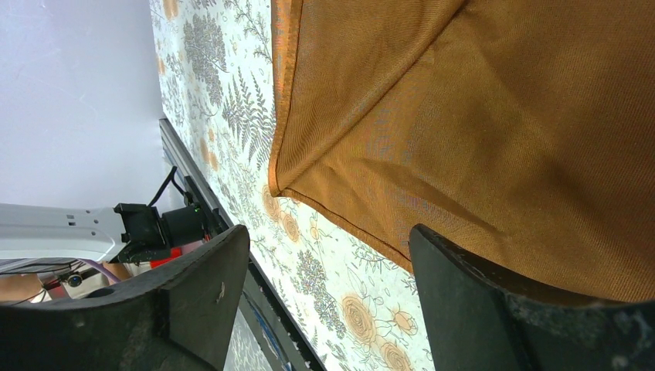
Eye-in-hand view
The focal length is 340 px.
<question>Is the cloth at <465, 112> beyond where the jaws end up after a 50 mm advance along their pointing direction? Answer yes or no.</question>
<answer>no</answer>
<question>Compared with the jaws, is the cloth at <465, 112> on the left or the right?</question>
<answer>right</answer>
